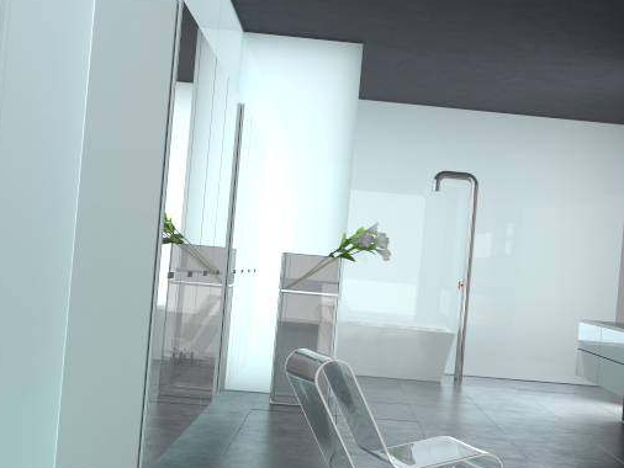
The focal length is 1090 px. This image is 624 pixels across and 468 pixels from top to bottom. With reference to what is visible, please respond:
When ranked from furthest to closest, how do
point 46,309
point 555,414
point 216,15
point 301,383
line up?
point 555,414 > point 216,15 > point 301,383 > point 46,309

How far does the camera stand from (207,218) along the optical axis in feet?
22.1

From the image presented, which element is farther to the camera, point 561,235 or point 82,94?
point 561,235

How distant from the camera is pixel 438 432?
9.61m

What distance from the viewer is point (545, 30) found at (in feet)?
33.5

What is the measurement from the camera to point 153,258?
5128mm

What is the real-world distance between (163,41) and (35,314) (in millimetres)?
1415

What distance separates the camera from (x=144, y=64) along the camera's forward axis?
5152 millimetres

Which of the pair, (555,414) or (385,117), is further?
(385,117)

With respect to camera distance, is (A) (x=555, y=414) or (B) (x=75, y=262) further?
(A) (x=555, y=414)

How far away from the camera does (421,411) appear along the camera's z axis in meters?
11.0

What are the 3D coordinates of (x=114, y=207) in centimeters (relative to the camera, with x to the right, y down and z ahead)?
(-90, -12, 514)

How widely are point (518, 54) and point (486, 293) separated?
15.7ft

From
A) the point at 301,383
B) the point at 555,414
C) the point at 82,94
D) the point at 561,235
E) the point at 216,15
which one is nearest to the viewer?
the point at 82,94

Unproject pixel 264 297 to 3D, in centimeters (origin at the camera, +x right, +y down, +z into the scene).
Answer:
(-49, 67, 1159)

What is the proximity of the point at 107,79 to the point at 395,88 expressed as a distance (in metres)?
9.46

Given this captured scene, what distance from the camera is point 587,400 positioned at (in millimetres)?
13256

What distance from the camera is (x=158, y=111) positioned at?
515 cm

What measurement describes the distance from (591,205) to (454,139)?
85.5 inches

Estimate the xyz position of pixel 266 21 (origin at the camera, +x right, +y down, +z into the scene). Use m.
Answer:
(-0.44, -2.13, 11.13)

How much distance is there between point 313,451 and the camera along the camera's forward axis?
323 inches

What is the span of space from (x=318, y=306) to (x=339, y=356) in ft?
11.6

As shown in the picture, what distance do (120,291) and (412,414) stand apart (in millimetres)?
6107
